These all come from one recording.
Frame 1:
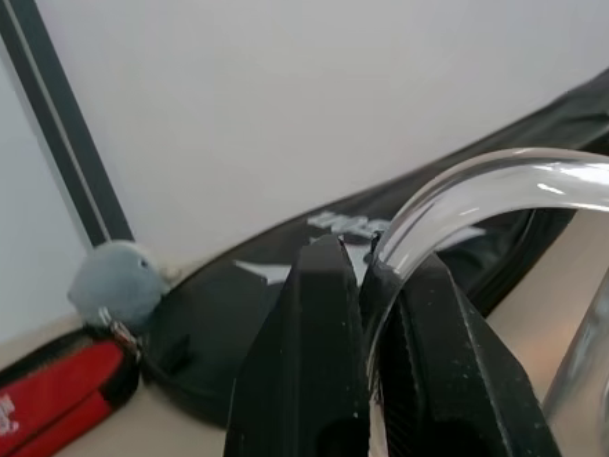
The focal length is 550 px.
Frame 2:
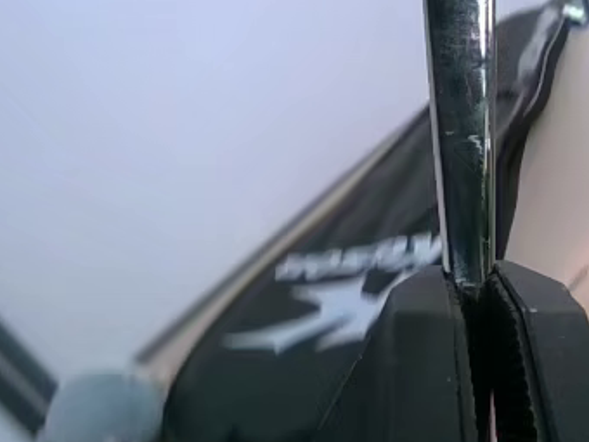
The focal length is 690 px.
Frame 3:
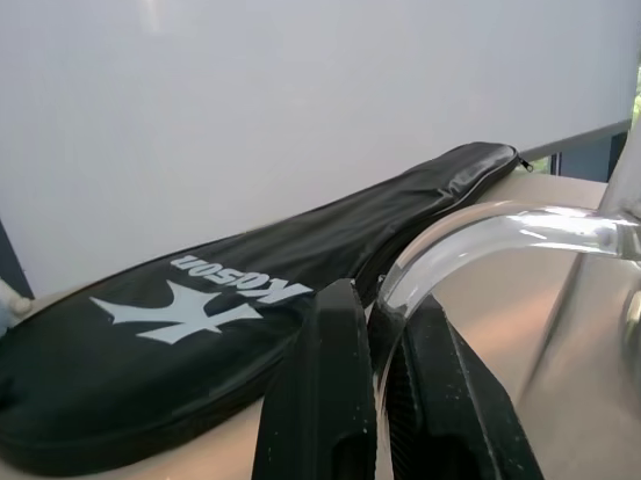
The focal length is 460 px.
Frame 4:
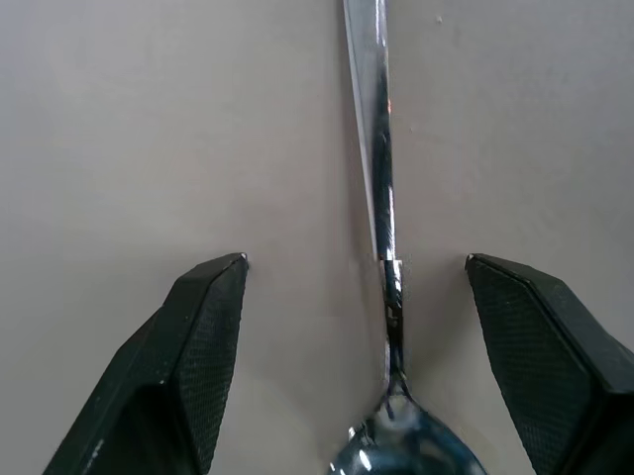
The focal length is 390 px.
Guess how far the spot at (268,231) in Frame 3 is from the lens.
47.4 cm
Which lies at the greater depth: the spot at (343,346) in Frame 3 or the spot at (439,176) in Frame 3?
The spot at (439,176) in Frame 3
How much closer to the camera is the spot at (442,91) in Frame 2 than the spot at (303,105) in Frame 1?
64.9 cm
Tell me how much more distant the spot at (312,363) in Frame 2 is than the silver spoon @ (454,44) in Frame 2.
35.1 cm
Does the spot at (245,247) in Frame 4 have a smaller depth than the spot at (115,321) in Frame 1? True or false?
True
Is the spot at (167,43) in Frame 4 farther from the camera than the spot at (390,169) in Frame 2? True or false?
False
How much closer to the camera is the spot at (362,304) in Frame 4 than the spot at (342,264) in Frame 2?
42.1 cm
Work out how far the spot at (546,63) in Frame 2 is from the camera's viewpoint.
66.1 cm
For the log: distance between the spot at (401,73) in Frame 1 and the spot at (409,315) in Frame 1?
75.4 cm
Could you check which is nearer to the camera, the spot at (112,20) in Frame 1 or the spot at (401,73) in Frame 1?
The spot at (112,20) in Frame 1
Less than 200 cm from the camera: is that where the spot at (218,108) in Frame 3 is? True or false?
True
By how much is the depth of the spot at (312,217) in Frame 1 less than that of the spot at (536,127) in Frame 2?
14.4 cm
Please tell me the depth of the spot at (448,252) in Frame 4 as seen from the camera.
11.0 cm
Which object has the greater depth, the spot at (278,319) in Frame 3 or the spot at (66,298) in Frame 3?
The spot at (66,298) in Frame 3
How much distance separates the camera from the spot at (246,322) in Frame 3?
30.6 cm
